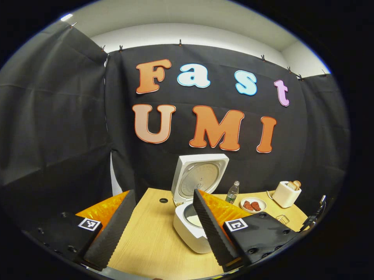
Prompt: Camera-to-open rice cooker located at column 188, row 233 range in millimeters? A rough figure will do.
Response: 327 millimetres.

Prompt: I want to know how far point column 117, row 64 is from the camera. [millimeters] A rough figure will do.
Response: 754 millimetres.

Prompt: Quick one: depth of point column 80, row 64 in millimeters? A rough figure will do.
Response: 426 millimetres.

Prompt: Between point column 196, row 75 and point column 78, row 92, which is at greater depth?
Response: Point column 196, row 75.

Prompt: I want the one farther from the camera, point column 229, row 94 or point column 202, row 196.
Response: Point column 229, row 94.

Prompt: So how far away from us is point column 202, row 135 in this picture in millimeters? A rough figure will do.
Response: 824 millimetres.

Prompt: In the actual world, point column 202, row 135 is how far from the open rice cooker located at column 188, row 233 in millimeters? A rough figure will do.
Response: 650 millimetres.

